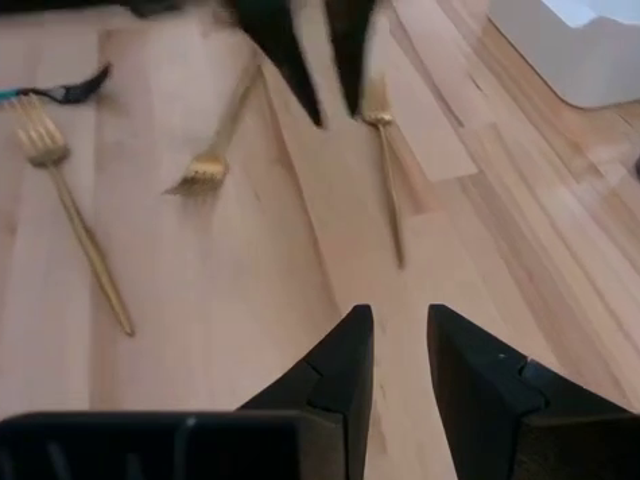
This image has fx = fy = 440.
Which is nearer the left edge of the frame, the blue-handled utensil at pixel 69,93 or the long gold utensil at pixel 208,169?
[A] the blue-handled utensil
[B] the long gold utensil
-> [A] the blue-handled utensil
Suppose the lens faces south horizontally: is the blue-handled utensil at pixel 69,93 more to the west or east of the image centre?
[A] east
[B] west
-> [A] east
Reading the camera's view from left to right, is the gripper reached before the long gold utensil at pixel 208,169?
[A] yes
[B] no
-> [B] no
